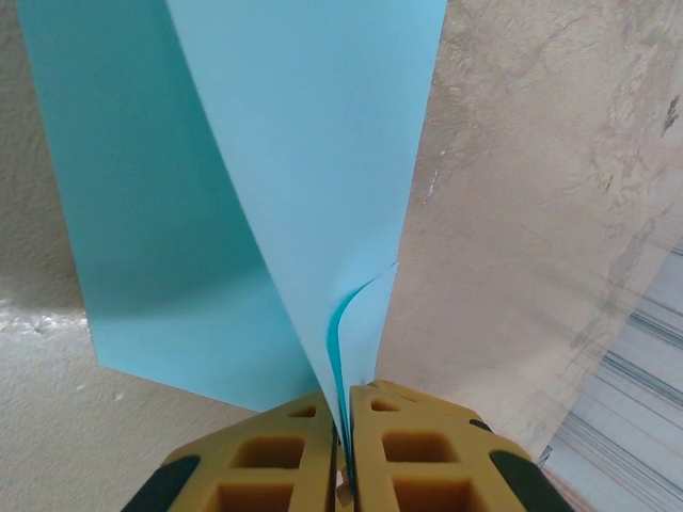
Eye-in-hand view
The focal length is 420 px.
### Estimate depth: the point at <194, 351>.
Its depth is about 0.110 metres.

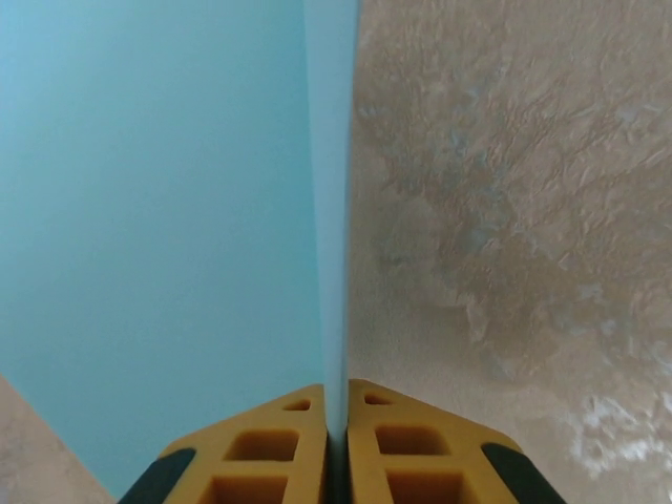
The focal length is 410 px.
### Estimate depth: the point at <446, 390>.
Its depth is about 0.135 metres.

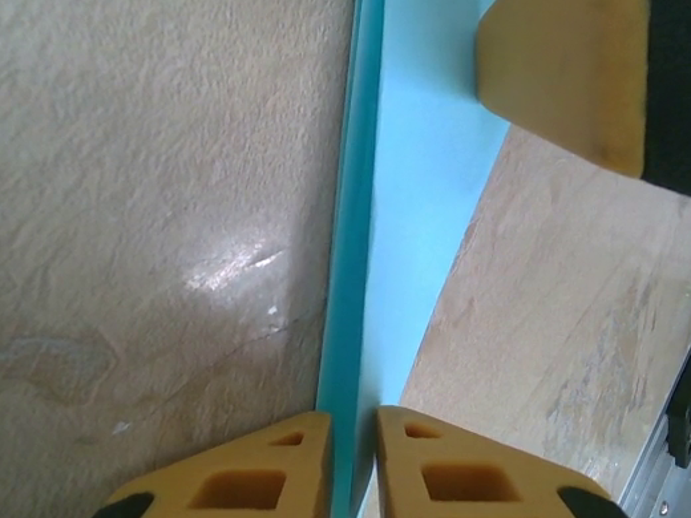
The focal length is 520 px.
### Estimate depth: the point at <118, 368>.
Its depth is about 0.067 metres.

